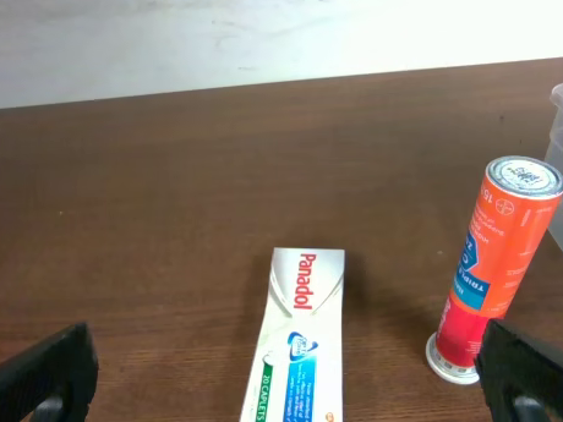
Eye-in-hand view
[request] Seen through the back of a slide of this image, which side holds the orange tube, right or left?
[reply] left
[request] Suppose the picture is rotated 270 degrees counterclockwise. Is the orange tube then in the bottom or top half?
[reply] bottom
